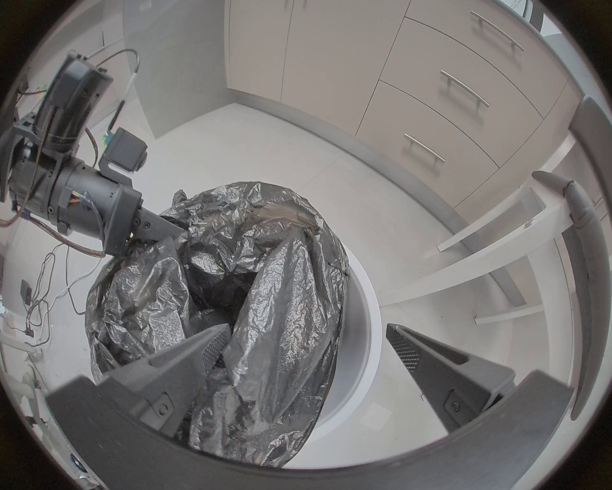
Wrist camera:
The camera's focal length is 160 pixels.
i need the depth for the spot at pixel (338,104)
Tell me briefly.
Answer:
About 471mm.
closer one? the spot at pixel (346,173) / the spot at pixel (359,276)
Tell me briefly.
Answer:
Closer: the spot at pixel (359,276)
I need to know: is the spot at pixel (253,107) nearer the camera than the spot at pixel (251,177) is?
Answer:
No.
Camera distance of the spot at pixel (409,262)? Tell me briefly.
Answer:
Around 472mm.
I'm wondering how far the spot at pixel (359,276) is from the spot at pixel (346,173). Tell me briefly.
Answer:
About 542mm apart.
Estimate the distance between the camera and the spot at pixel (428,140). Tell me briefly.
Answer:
I'd say 384mm.
